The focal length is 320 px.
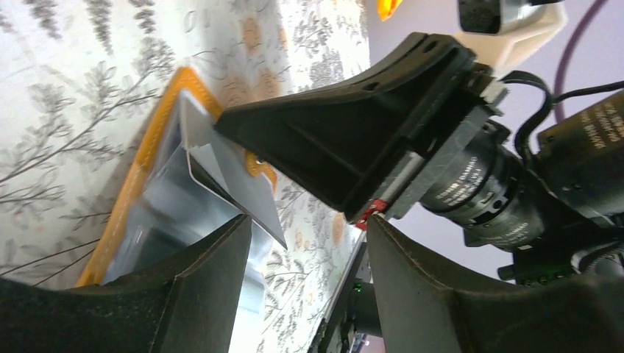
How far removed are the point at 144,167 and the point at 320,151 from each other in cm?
8.3

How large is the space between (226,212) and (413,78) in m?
0.106

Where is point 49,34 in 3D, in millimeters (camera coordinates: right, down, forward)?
(-86, -47, 102)

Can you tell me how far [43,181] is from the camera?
0.101 meters

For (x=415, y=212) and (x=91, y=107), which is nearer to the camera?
(x=91, y=107)

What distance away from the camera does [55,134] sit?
104 millimetres

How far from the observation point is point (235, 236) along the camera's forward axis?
123 mm

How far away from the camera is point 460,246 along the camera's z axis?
0.658 metres

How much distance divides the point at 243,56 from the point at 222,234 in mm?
129

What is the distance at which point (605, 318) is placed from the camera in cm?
3.4

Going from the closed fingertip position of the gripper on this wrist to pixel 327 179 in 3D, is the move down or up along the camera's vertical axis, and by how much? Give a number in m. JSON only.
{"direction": "up", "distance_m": 0.019}

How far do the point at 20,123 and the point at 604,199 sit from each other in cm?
24.4

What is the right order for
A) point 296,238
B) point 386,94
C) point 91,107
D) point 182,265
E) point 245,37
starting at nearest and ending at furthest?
1. point 182,265
2. point 91,107
3. point 386,94
4. point 245,37
5. point 296,238

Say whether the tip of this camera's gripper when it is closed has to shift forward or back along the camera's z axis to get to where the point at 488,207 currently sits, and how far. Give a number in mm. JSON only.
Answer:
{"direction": "forward", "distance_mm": 30}

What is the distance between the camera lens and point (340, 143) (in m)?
0.165

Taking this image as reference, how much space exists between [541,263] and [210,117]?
0.222m

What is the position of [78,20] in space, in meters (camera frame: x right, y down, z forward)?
(-0.082, -0.055, 0.109)

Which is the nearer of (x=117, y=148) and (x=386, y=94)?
(x=117, y=148)

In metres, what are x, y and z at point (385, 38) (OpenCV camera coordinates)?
(0.121, -0.238, 0.531)

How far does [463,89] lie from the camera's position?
14.6 centimetres

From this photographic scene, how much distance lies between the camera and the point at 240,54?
0.637 feet

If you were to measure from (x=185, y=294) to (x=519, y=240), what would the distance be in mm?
200

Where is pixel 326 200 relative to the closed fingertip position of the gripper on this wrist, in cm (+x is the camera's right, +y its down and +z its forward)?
(0.9, -0.8, 2.1)

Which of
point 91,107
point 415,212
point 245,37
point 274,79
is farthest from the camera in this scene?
point 415,212

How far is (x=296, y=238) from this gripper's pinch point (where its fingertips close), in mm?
130

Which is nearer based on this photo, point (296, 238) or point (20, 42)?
point (20, 42)

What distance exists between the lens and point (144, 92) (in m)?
0.134
